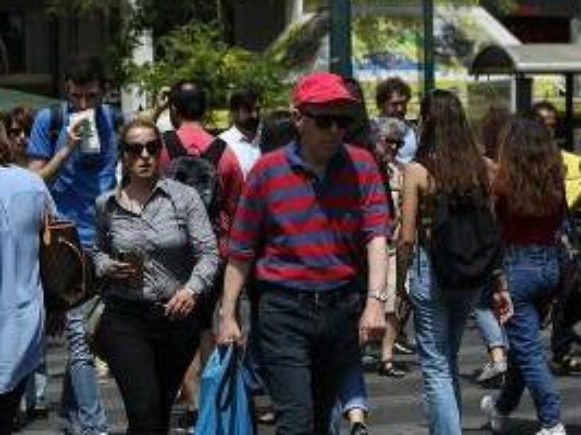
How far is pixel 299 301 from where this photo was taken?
6.20 metres

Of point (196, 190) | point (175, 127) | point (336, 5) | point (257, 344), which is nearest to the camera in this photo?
point (257, 344)

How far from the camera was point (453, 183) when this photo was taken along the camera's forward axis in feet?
25.2

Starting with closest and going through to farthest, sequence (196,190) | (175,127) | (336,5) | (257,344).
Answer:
(257,344) < (196,190) < (175,127) < (336,5)

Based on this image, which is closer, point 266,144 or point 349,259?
point 349,259

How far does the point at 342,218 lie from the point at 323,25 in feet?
54.1

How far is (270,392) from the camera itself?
6.21 metres

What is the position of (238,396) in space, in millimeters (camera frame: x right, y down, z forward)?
(-195, 669, 6363)

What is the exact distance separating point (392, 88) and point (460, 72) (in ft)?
49.0

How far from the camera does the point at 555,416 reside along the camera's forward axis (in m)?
8.54

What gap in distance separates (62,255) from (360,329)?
1318 mm

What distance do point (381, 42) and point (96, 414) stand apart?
15800mm

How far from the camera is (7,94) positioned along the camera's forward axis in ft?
78.1

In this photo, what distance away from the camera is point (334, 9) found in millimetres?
15839

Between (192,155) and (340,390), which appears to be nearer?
(340,390)

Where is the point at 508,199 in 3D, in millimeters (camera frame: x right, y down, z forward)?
(1085, -92, 8569)

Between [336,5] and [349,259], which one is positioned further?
[336,5]

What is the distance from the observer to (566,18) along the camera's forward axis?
40.0m

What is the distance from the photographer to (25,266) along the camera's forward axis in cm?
643

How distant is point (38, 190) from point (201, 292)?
2.62 feet

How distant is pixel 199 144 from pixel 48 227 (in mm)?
2508

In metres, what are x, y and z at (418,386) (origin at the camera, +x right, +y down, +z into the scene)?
(0.82, 1.08, 10.98)

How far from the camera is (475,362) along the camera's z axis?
12.1 meters
